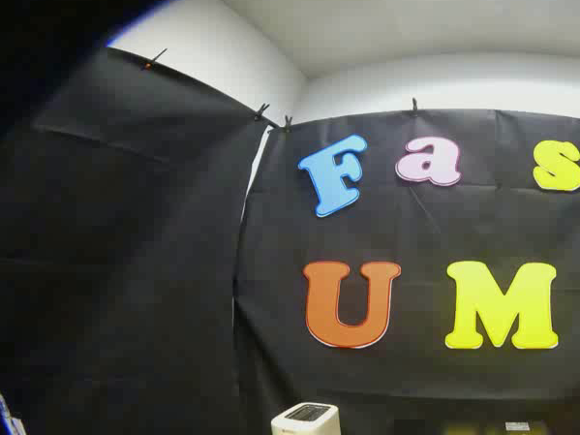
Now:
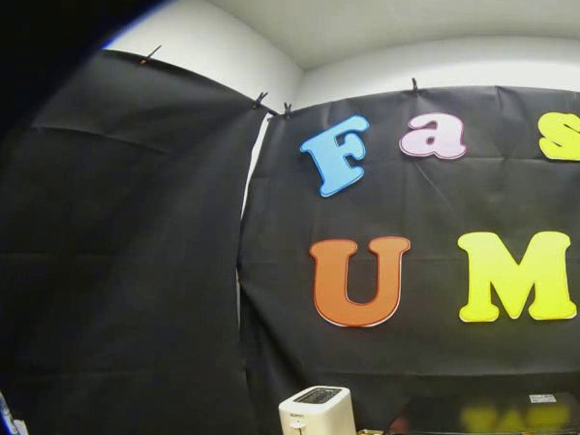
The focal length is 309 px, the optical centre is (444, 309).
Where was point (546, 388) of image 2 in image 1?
[522, 416]
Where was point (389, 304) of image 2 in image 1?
[378, 328]
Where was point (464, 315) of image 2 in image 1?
[449, 341]
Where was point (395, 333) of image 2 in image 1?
[382, 356]
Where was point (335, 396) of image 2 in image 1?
[324, 414]
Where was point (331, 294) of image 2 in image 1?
[323, 314]
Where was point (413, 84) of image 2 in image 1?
[413, 104]
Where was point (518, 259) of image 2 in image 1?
[504, 289]
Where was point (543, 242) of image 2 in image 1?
[530, 273]
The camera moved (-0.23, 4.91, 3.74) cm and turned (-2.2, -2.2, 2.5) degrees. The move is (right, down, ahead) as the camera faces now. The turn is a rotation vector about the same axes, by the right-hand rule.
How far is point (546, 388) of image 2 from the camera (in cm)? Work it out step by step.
Same point in image 1: (522, 416)
Lens distortion: too large to triangulate
Estimated depth ≈ 74.9 cm
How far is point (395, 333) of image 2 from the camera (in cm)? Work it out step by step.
Same point in image 1: (382, 356)
Lens distortion: too large to triangulate
Estimated depth ≈ 80.5 cm
